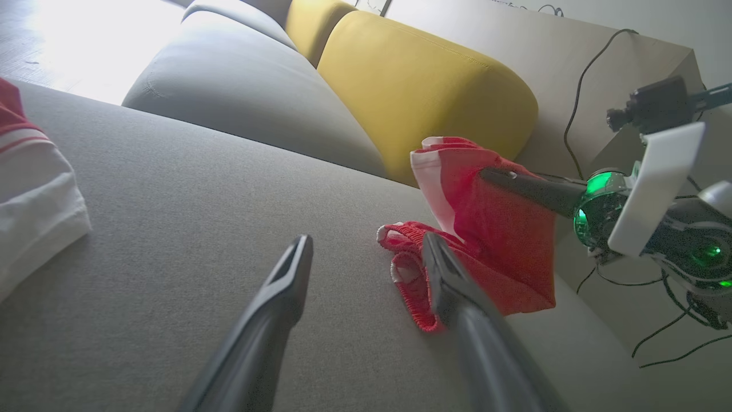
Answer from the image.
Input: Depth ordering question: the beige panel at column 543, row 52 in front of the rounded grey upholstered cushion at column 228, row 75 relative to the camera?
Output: no
